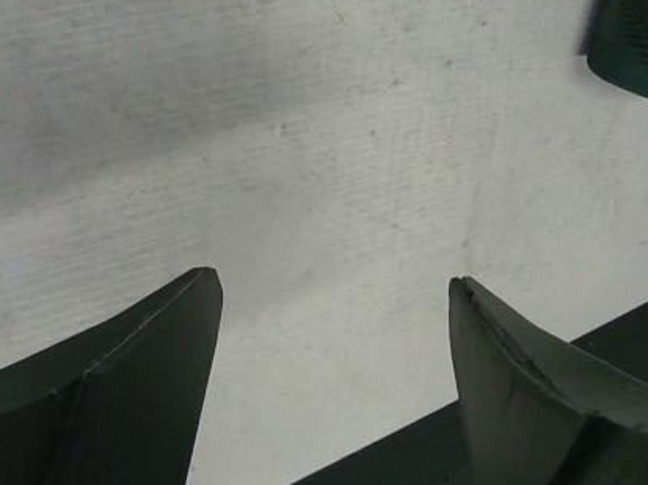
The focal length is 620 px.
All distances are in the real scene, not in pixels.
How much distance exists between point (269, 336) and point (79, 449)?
0.171 metres

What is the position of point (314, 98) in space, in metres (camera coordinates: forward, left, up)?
(0.207, 0.003, 0.049)

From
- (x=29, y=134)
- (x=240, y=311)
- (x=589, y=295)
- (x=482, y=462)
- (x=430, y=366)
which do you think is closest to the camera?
(x=482, y=462)

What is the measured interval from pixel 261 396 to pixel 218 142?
117 mm

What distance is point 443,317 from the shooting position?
0.991 ft

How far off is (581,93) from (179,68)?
0.186 meters

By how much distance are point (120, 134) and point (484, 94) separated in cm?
14.2

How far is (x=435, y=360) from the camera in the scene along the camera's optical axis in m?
0.316

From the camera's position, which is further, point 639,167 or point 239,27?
point 639,167

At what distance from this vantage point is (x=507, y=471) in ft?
0.307

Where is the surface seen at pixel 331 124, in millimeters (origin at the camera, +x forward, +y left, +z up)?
(216, -3, 41)

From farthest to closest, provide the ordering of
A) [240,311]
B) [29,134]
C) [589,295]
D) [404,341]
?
[589,295] > [404,341] > [240,311] > [29,134]

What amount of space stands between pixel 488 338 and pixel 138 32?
0.126m

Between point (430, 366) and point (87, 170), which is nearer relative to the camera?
point (87, 170)

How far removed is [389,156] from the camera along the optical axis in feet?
0.774

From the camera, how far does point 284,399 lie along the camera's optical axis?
0.894ft

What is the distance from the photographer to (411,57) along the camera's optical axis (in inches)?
8.61

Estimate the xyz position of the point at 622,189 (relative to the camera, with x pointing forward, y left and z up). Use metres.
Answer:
(0.329, -0.164, 0.029)

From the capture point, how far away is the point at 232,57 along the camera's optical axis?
0.186 m

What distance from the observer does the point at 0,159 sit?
0.169 metres

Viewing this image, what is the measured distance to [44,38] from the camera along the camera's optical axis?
0.523 ft

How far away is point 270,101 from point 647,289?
318mm

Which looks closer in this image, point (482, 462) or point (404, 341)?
point (482, 462)
